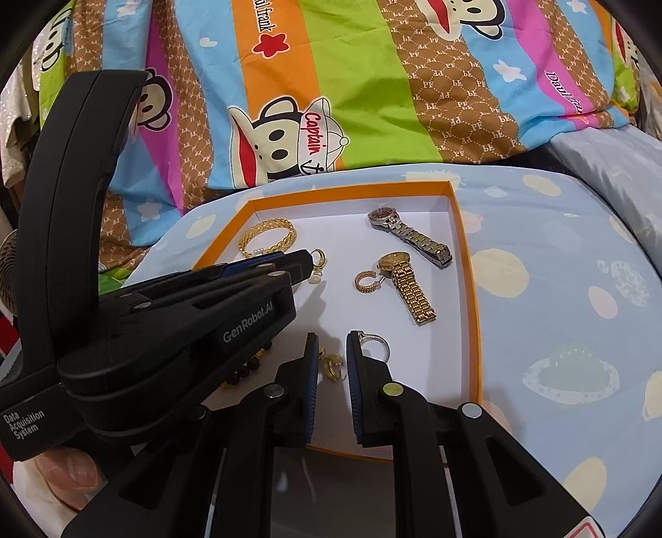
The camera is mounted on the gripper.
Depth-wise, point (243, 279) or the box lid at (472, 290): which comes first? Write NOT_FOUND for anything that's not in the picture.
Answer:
point (243, 279)
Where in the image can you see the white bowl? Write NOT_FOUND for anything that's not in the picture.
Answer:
NOT_FOUND
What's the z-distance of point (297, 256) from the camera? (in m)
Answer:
0.149
